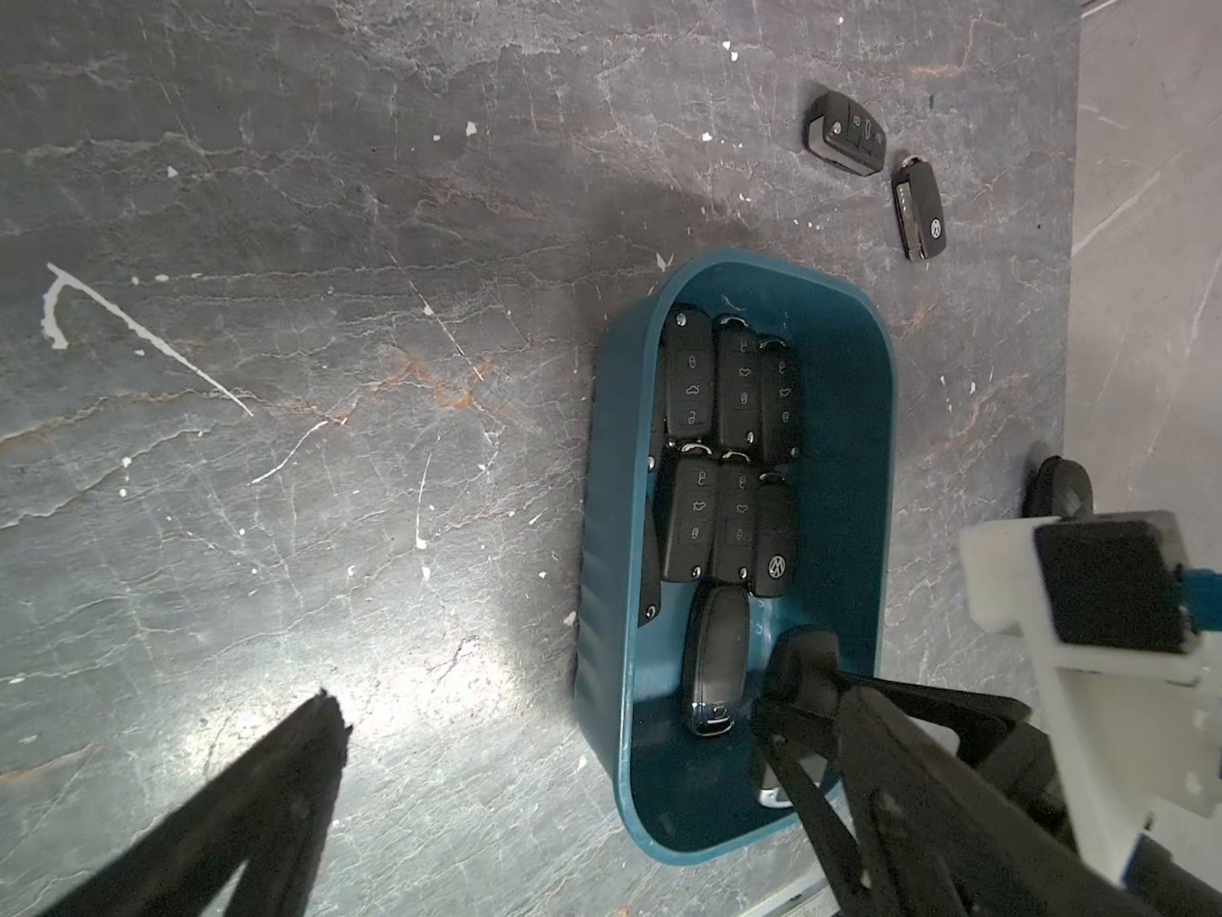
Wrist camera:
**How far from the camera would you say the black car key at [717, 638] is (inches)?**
about 11.2 inches

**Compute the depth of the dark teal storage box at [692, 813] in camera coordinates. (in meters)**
about 0.241 meters

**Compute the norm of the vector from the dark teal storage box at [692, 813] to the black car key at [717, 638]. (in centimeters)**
about 7.8 centimeters

